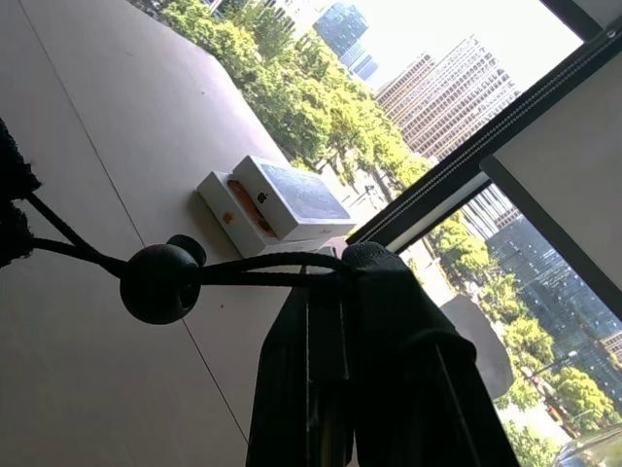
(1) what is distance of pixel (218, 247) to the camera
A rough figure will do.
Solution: Its depth is about 33 centimetres.
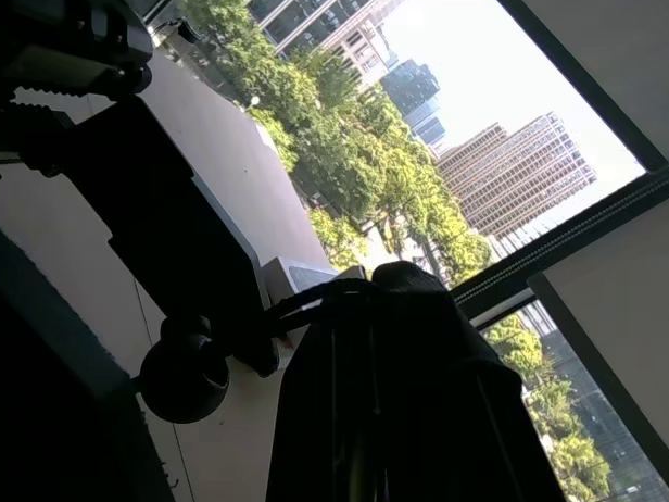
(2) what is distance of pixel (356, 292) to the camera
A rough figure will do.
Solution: Its depth is about 8 centimetres.
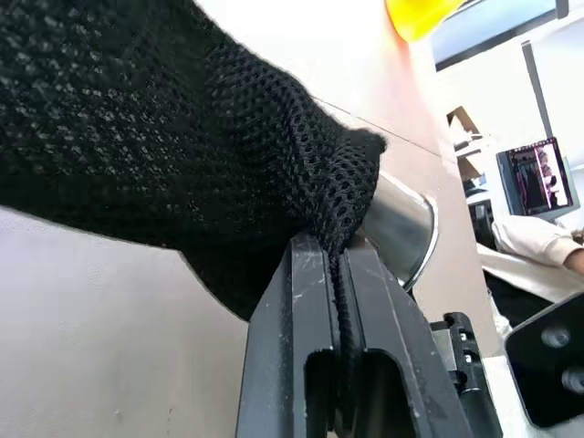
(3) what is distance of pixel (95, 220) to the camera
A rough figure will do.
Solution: Its depth is about 7 centimetres.
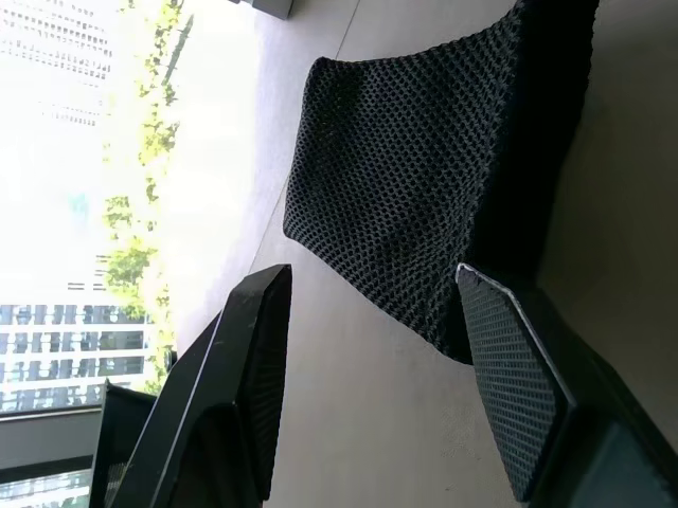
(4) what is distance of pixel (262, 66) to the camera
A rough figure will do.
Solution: Its depth is about 37 centimetres.
